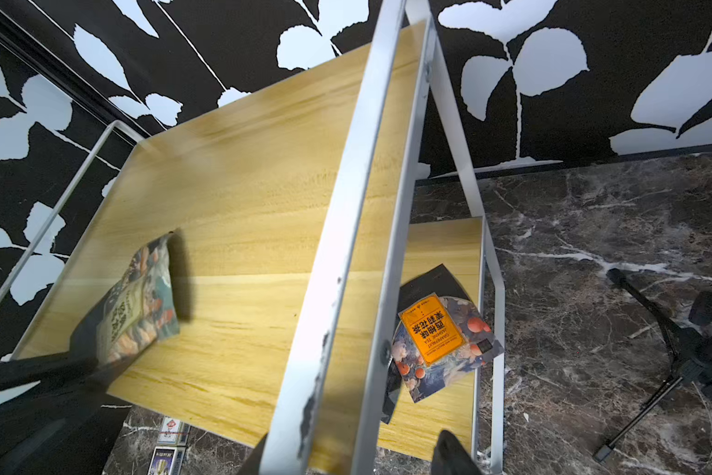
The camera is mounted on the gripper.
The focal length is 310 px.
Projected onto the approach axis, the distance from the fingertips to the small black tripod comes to 0.124 m.
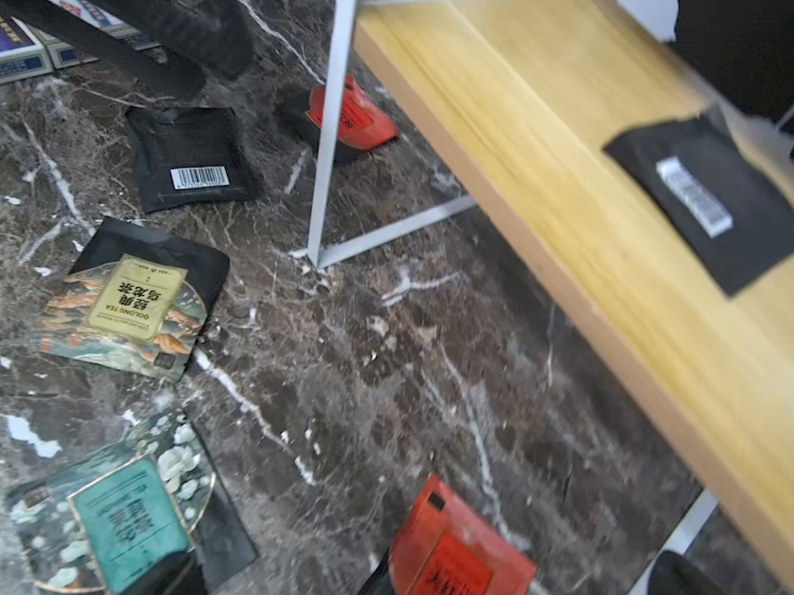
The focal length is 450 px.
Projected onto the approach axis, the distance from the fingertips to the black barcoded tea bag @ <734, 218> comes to 0.124 m.
